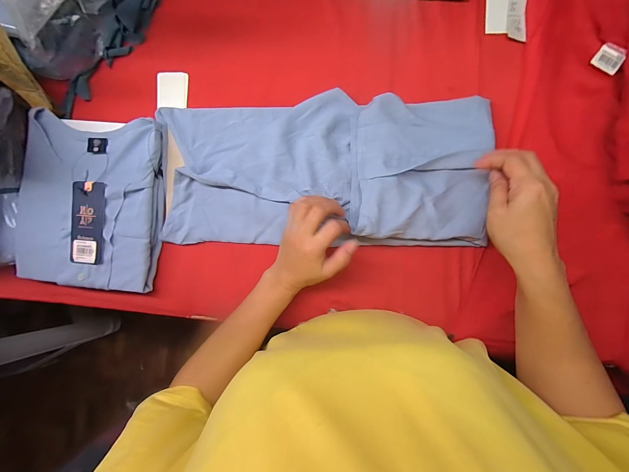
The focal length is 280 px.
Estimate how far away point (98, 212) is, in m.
0.41
